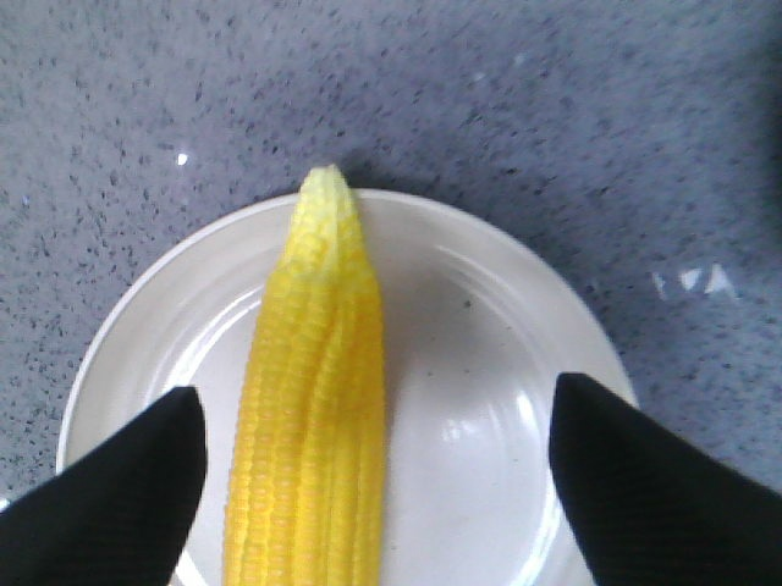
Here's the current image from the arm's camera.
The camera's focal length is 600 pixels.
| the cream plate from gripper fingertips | 3.9 inches. |
